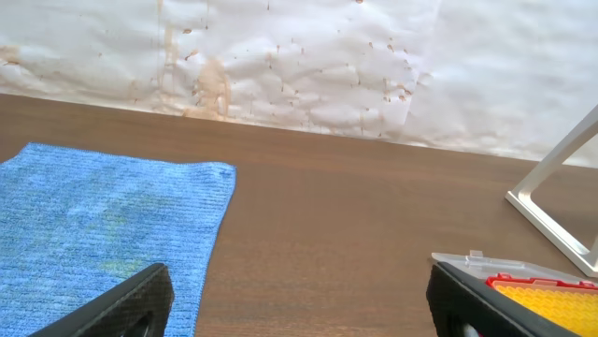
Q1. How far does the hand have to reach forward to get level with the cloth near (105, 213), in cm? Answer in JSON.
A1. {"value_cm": 19.5}

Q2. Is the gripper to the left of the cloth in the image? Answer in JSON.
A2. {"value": false}

